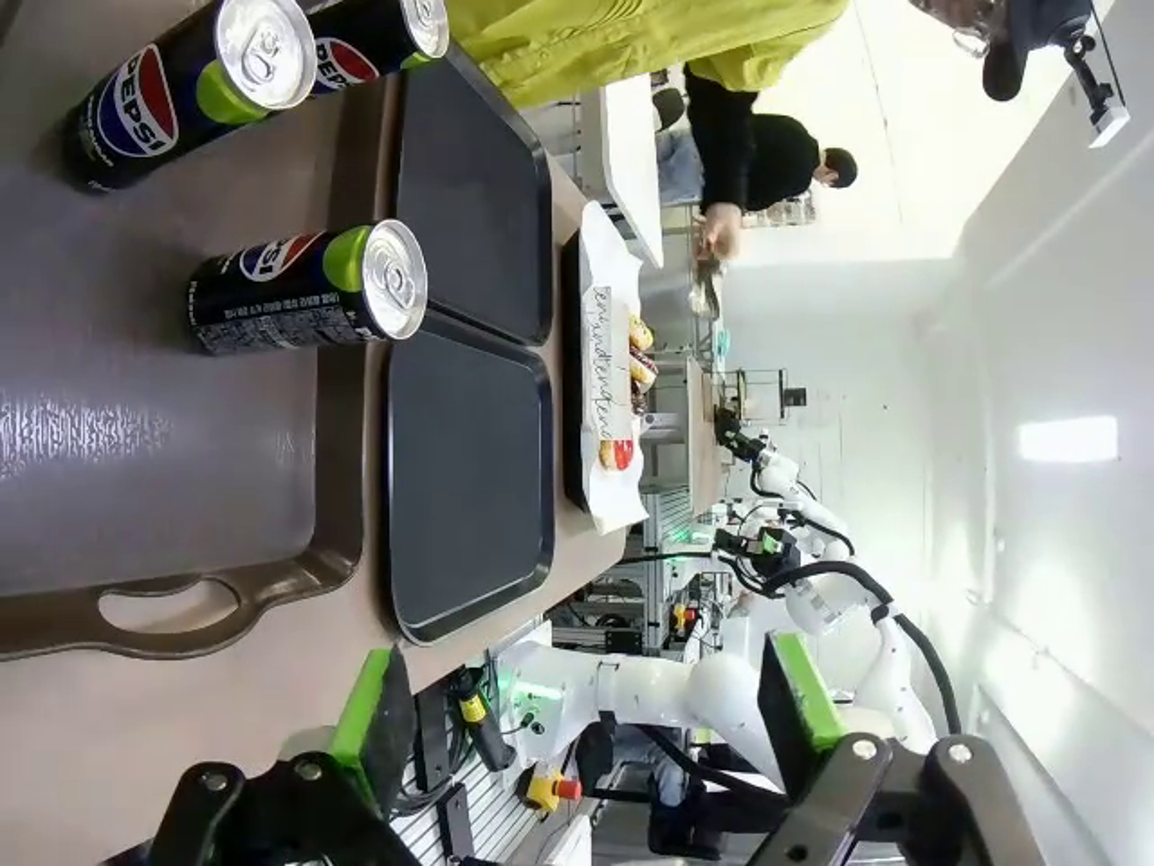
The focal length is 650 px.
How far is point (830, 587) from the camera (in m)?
1.074
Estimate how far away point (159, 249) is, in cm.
26.6
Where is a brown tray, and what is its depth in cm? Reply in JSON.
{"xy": [166, 468], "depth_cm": 27.4}
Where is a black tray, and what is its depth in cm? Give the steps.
Position in the image: (466, 504)
Endpoints: (467, 325), (467, 623)
Size in pixels = 623 - 325 = 298 px
True size: about 26.7 cm
Distance from the camera = focal length * true size / size in pixels = 650 * 26.7 / 298 = 58.2 cm
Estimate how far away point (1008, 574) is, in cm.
301.8
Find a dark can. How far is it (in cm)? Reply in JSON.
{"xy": [370, 40], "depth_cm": 26.4}
